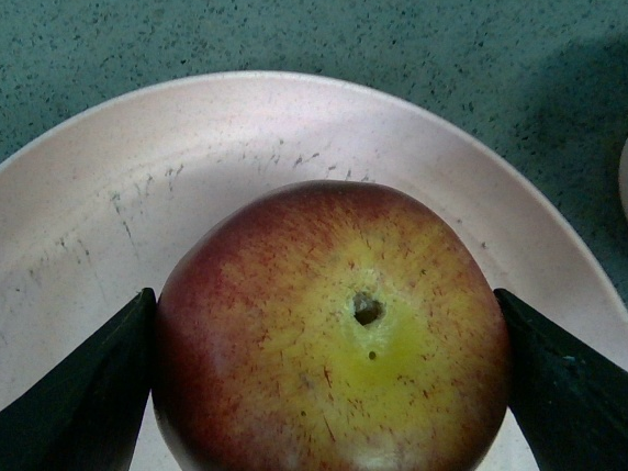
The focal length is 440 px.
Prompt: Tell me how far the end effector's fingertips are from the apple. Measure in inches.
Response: 1.1 inches

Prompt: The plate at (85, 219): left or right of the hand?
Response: Left

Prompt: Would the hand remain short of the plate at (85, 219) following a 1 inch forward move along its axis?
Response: Yes

